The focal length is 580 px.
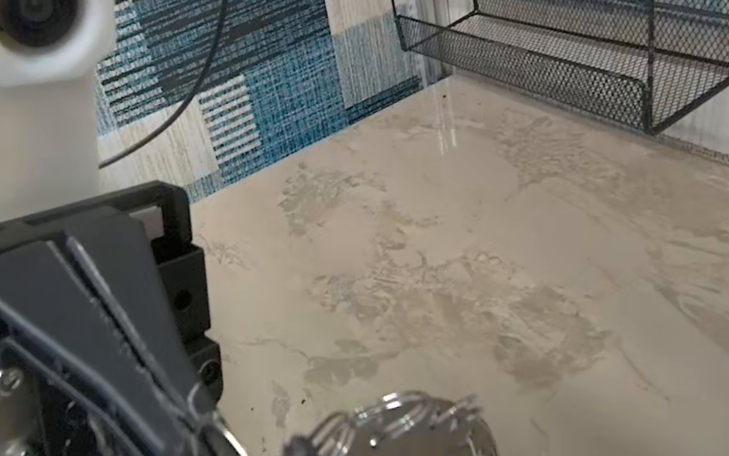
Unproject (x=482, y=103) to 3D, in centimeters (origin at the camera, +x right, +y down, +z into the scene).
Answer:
(14.3, -15.3, 77.9)

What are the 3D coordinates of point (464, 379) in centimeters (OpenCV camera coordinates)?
(6.5, 9.8, 46.1)

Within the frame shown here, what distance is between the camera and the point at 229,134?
0.77 metres

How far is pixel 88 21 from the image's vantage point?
119mm

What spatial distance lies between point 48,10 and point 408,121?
67.7 cm

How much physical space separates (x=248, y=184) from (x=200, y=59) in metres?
0.16

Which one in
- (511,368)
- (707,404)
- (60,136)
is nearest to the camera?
(60,136)

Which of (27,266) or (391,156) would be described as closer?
(27,266)

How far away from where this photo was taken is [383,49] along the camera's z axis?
2.809 feet

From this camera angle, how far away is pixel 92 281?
0.414 ft

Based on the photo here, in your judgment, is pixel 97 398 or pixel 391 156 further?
pixel 391 156

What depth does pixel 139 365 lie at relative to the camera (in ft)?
0.37

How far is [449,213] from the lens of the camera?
0.61 metres

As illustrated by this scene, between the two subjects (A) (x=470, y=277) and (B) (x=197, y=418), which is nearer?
(B) (x=197, y=418)

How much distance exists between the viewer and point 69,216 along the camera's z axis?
0.15 metres

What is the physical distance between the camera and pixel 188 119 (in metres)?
0.73

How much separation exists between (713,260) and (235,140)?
52.6cm

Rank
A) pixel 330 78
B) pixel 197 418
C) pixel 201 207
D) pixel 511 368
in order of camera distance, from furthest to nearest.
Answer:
pixel 330 78 → pixel 201 207 → pixel 511 368 → pixel 197 418

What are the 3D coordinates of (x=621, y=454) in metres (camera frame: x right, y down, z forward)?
(0.146, 0.122, 0.409)

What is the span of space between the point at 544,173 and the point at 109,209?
547 mm

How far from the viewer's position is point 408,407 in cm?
13.3

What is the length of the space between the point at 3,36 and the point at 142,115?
0.62 meters

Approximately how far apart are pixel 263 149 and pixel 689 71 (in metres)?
0.49
